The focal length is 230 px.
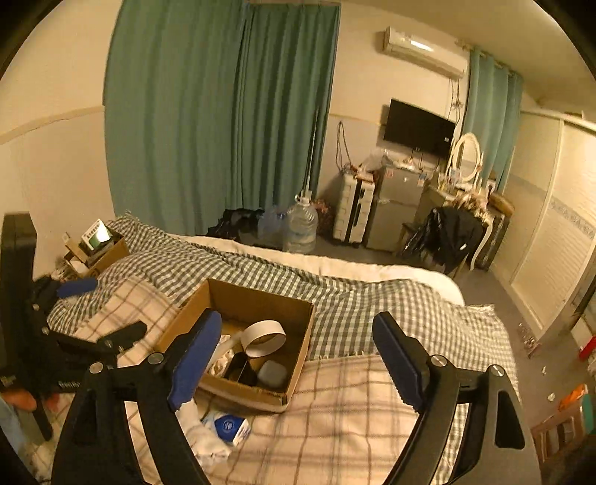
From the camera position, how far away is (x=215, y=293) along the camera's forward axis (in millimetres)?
452

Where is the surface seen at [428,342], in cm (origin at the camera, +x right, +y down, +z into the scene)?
(26.7, 18.9, 38.9)

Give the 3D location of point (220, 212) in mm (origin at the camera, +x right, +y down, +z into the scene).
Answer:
(-797, -385, 2260)

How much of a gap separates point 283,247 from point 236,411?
167.8 centimetres

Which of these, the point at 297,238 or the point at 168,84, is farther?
the point at 297,238

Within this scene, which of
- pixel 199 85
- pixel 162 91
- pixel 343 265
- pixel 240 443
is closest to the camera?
pixel 240 443

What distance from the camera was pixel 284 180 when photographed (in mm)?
2310

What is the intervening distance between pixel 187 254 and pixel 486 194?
281.7 centimetres

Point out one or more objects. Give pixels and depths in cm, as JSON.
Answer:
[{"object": "pale blue-grey case", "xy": [273, 374], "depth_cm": 36.9}, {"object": "small blue-and-white packet", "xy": [227, 427], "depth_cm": 26.7}, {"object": "tape roll", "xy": [263, 338], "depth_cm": 39.8}, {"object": "open cardboard box", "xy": [261, 299], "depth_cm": 43.0}, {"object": "plaid blanket", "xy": [354, 410], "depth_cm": 28.4}]

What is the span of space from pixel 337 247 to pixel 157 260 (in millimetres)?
1730

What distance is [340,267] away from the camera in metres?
0.799

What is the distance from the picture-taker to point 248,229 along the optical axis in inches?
84.39

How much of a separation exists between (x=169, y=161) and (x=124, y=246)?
0.866 meters

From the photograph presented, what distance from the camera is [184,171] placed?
1424 mm

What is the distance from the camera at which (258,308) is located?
0.444m

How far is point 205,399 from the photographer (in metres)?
0.327

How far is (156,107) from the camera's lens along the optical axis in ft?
2.958

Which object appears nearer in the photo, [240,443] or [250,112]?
[240,443]
